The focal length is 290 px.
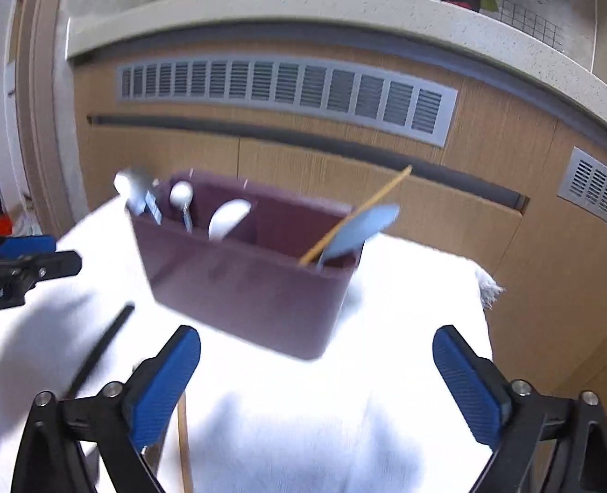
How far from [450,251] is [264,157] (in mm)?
315

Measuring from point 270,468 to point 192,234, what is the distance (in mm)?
170

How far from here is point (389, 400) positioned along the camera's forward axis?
20.3 cm

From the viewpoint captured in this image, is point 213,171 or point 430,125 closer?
point 430,125

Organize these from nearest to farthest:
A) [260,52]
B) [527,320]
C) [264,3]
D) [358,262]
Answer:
1. [358,262]
2. [264,3]
3. [260,52]
4. [527,320]

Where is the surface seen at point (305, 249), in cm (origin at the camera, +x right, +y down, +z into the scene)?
(0.1, 0.3, 25.2)

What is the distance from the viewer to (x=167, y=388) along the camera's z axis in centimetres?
7.8

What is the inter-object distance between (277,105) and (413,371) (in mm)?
365

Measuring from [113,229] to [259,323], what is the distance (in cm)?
27.6

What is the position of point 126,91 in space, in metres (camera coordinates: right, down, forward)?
(-0.347, -0.298, 0.422)

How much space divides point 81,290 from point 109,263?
51 mm

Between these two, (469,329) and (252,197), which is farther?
(469,329)

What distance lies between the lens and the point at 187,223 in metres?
0.259

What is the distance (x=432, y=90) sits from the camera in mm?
294

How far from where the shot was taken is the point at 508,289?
392 millimetres

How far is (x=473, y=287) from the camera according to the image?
0.331 m

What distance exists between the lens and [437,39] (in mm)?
241

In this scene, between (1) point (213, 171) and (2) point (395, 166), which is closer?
(2) point (395, 166)

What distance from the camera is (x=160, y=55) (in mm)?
367

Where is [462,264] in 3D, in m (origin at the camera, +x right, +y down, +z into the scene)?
(0.230, 0.027, 0.371)

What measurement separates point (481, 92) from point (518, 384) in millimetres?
353

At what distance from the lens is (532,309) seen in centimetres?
39.3

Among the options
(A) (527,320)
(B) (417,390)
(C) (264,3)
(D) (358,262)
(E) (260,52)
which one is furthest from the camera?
(A) (527,320)
